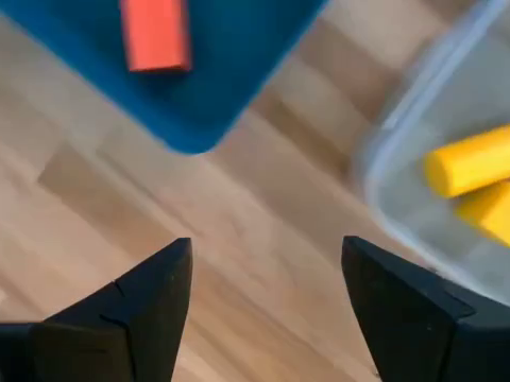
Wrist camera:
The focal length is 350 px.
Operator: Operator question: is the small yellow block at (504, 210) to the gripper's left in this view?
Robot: no
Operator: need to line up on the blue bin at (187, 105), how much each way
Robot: Go 4.5 cm left and 2.9 cm up.
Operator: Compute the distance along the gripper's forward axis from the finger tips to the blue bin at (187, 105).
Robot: It's 14.0 cm.
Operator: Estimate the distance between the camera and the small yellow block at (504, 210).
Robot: Looks like 19.8 cm.
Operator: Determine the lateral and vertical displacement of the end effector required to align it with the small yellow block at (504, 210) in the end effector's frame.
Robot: Go 14.3 cm right and 2.4 cm down.
